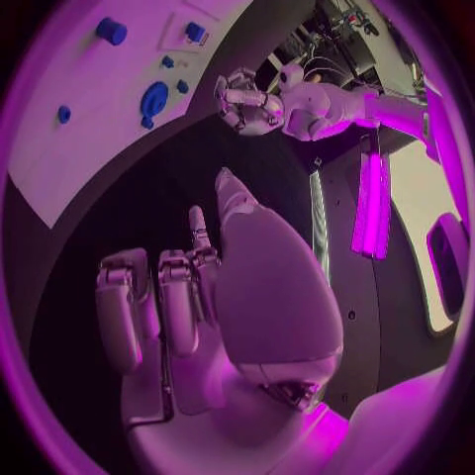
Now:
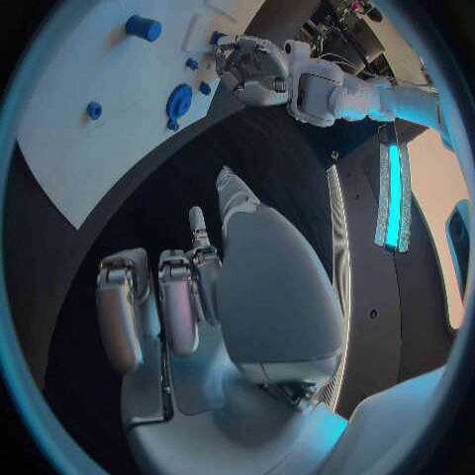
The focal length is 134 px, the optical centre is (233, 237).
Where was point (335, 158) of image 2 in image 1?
[319, 165]
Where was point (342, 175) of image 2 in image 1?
[325, 181]
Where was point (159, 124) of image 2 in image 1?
[133, 122]
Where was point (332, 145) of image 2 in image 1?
[315, 152]
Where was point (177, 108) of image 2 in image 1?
[152, 106]
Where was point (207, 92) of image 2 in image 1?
[185, 91]
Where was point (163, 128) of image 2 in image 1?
[137, 126]
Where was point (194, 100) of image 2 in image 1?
[170, 98]
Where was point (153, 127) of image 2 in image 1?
[126, 125]
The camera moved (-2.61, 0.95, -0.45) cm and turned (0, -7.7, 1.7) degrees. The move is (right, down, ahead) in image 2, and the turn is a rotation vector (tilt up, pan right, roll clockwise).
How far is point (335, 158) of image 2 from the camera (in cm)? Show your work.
Same point in image 1: (319, 165)
Lens distortion: too large to triangulate
Depth by eye ≈ 194.2 cm
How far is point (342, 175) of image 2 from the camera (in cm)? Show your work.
Same point in image 1: (325, 181)
Lens distortion: too large to triangulate
Depth by eye ≈ 171.6 cm
